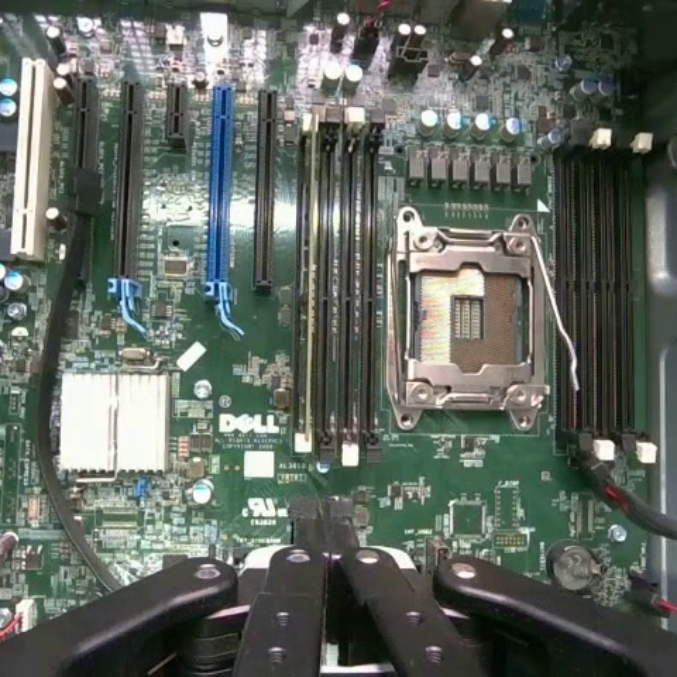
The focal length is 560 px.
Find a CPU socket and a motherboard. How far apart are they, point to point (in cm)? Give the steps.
CPU socket: at (464, 289), depth: about 25.8 cm
Motherboard: at (320, 313), depth: about 25.1 cm
Gap in the image plane: about 6.8 cm
Depth gap = 25.8 - 25.1 = 0.7 cm
Distance = sqrt(gap in the image plane^2 + depth gap^2) = sqrt(6.8^2 + 0.7^2) = 6.8 cm
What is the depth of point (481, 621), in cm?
9.7
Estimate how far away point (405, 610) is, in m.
0.089
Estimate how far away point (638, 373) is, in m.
0.266
